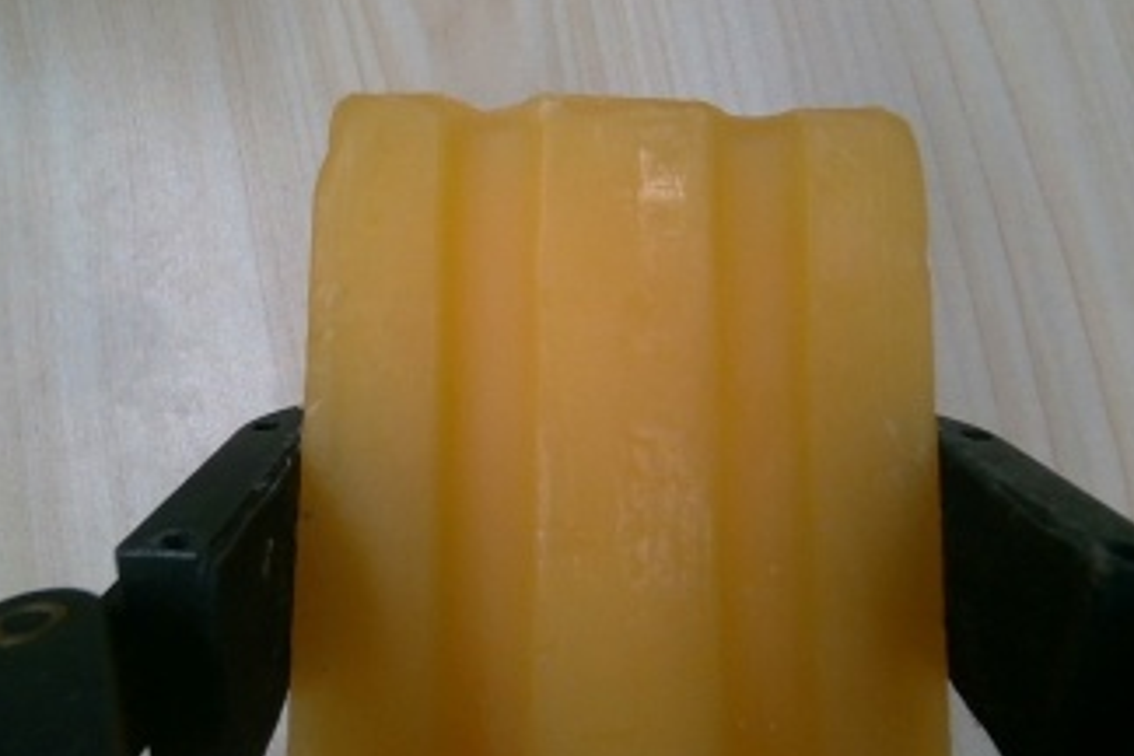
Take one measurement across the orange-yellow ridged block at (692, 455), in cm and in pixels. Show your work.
True span ≈ 6.6 cm
Endpoints: (306, 455), (932, 455)
Apparent span = 932 - 306 = 626 px
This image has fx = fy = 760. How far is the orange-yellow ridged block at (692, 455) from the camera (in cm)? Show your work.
Depth = focal length × true span / apparent span = 760 × 6.6 / 626 = 8.0 cm
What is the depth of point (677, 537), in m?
0.08
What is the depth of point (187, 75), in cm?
17.7
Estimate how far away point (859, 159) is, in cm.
8.3
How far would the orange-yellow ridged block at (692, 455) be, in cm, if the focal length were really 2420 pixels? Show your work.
Depth = focal length × true span / apparent span = 2420 × 6.6 / 626 = 25.5 cm
